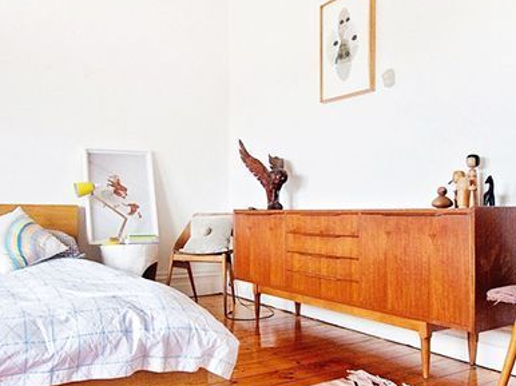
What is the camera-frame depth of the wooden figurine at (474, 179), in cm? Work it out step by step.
Opposite edges: (472, 153), (477, 206)
True size parallel to the image plane ≈ 26.1 cm
Size in the image = √((477 - 472)² + (206 - 153)²) = 53 px
Focal length ≈ 510 px
Distance = focal length × true size / size in the image = 510 × 26.1 / 53 = 251.2 cm
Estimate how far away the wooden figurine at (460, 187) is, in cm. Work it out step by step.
Opposite edges: (459, 170), (459, 209)
True size parallel to the image plane ≈ 18.9 cm
Size in the image = 209 - 170 = 39 px
Distance = focal length × true size / size in the image = 510 × 18.9 / 39 = 247.2 cm
